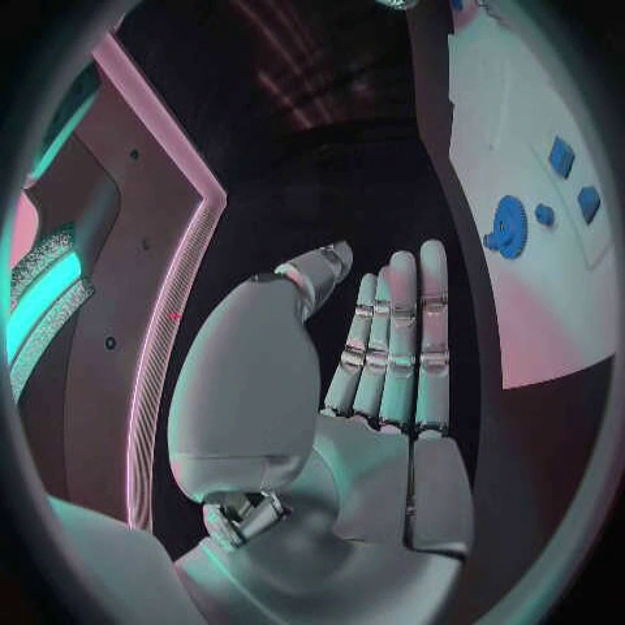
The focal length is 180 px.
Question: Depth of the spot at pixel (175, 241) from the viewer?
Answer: Approximately 4.0 feet.

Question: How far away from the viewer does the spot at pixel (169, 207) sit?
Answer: Approximately 3.7 feet.

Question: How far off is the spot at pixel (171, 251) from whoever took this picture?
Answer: Approximately 3.9 feet.

